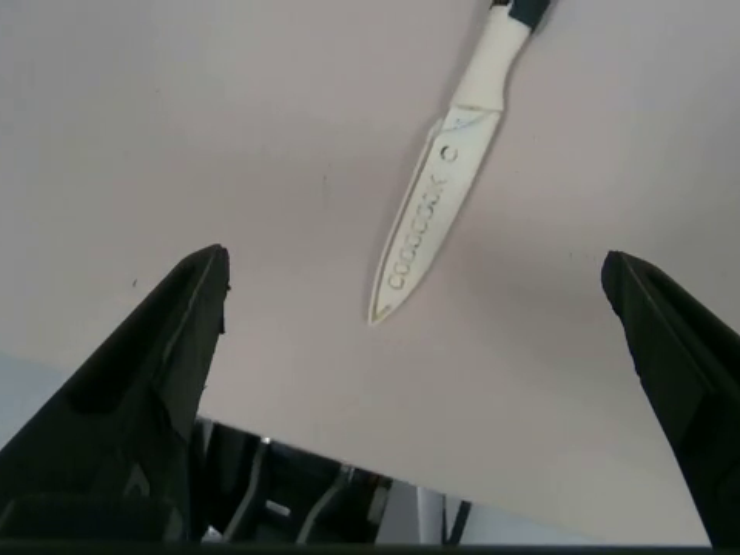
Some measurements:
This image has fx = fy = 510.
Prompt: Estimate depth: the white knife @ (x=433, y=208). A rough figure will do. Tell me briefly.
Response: The camera is separated from the white knife @ (x=433, y=208) by 0.25 meters.

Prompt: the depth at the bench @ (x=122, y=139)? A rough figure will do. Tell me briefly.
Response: The bench @ (x=122, y=139) sits 0.28 meters from the camera.

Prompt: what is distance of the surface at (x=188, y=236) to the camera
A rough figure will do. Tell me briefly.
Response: From where the picture was taken, the surface at (x=188, y=236) is about 0.28 meters away.

